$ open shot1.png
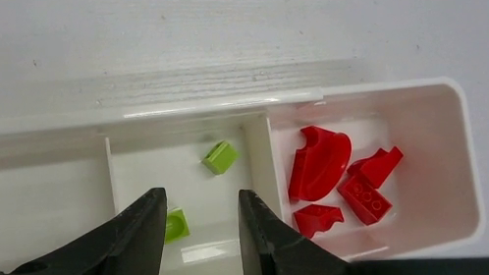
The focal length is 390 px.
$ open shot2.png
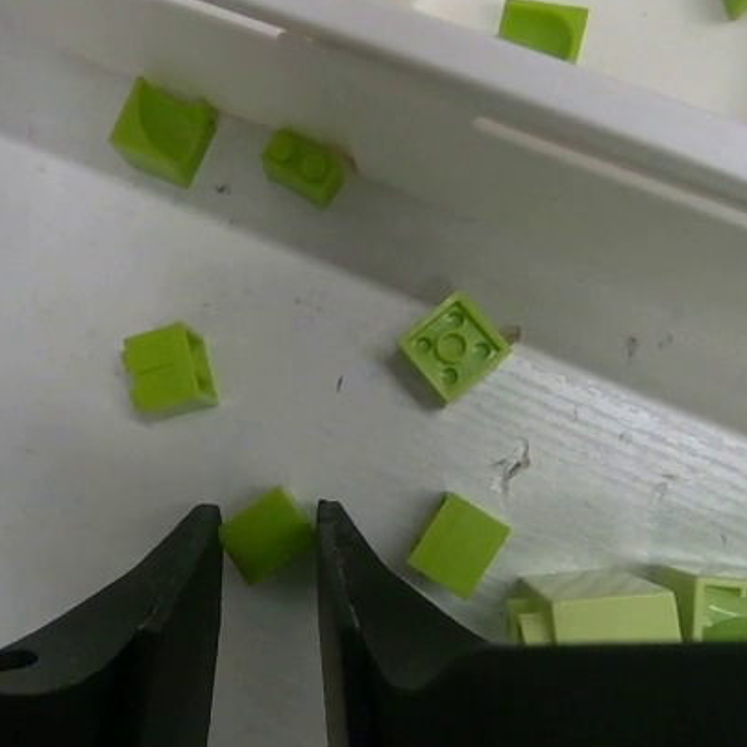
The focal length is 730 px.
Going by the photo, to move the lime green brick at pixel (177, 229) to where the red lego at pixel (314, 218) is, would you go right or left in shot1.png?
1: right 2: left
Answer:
1
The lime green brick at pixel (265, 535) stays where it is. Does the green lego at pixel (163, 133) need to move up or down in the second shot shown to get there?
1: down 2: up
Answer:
1
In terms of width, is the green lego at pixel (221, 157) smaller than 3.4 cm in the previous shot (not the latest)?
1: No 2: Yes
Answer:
2
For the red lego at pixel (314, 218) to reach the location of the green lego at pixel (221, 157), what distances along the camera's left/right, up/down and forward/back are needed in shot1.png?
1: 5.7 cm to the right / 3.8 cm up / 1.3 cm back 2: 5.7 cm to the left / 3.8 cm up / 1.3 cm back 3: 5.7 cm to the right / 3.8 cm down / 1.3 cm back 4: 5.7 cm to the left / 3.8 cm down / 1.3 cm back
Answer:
2
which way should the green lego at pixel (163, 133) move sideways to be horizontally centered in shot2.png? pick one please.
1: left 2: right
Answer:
2
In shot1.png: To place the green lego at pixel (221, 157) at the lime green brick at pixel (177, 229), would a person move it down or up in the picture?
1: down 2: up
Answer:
1
